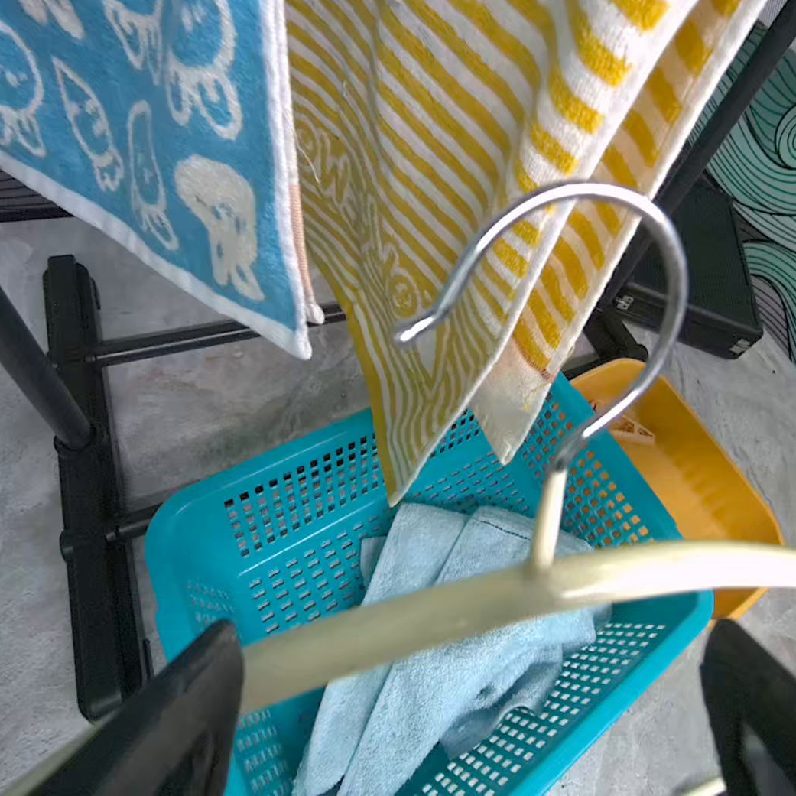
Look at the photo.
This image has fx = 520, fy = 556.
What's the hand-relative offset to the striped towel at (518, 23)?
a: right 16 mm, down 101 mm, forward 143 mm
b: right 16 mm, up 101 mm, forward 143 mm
b
